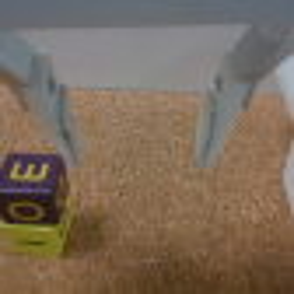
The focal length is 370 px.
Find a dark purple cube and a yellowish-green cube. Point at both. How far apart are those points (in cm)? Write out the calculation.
Dark purple cube: at (33, 187), depth ≈ 22.2 cm
Yellowish-green cube: at (36, 239), depth ≈ 25.2 cm
Gap in the image plane ≈ 4.0 cm
Depth gap = 25.2 - 22.2 = 3.0 cm
Straight-line distance = √(gap in the image plane² + depth gap²) = √(4.0² + 3.0²) = 5.0 cm
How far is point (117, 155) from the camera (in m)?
0.338
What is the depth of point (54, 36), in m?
0.383
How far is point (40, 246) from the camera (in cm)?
25.8
